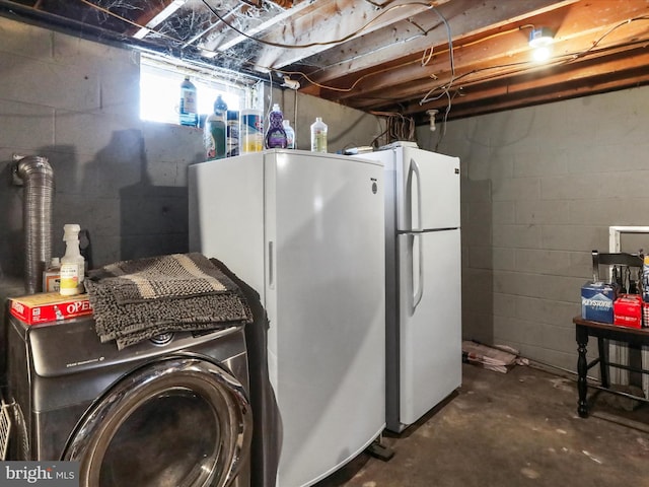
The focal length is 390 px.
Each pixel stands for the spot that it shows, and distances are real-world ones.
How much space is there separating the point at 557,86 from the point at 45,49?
10.8 ft

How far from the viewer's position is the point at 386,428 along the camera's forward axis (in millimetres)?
2312

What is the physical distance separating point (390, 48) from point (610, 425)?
2612 mm

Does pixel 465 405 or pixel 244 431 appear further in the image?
pixel 465 405

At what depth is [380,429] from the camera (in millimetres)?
2035

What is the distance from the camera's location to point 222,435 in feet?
4.65

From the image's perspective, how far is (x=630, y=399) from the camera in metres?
2.57

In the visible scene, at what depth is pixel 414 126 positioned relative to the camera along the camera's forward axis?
378 cm

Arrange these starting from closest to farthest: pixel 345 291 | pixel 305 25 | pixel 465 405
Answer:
pixel 345 291 → pixel 305 25 → pixel 465 405

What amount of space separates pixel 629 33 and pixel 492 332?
239cm

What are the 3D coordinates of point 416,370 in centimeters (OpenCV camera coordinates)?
(53, 74, 225)

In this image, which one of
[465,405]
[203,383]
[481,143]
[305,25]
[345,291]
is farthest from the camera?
[481,143]

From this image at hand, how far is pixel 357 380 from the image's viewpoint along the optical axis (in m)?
1.86

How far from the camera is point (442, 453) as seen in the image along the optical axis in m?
2.10

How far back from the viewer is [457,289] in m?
2.68

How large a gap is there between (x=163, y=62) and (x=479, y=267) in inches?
117

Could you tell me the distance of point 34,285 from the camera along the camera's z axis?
5.28 feet

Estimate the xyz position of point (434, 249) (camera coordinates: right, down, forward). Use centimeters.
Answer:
(68, 3, 239)

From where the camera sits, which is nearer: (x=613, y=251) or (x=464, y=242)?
(x=613, y=251)

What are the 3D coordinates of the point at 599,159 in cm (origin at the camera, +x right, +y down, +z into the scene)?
(207, -63, 291)

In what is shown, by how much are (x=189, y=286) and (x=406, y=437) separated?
1.60m

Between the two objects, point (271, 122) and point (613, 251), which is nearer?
point (271, 122)

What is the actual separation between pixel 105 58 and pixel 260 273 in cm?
138
